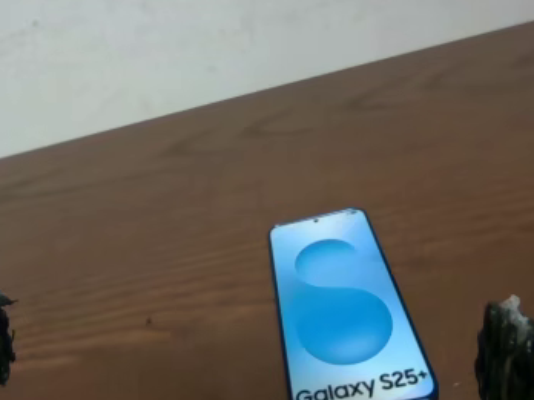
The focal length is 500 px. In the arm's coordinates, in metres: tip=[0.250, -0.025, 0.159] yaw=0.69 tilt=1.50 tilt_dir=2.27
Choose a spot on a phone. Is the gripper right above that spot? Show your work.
Phone: pixel (358, 370)
Where the gripper would land: below the picture
Error right in the picture ≈ 0.026 m
Error up in the picture ≈ 0.105 m
Picture right, in the arm's axes = (cos(yaw), sin(yaw)) = (cos(0.69), sin(0.69)) = (0.771, 0.637)
Picture up, in the arm's axes = (-sin(yaw), cos(yaw)) = (-0.637, 0.771)
Move = error right * picture right + error up * picture up = 0.026 * (0.771, 0.637) + 0.105 * (-0.637, 0.771) = (-0.047, 0.098) m
Target = tip + move = (0.250, -0.025) + (-0.047, 0.098) = (0.203, 0.073) m
Length of the move = sqrt((-0.047)^2 + 0.098^2) = 0.109 m
Lined up (within 0.02 m)? 0.109 >= 0.02, so no
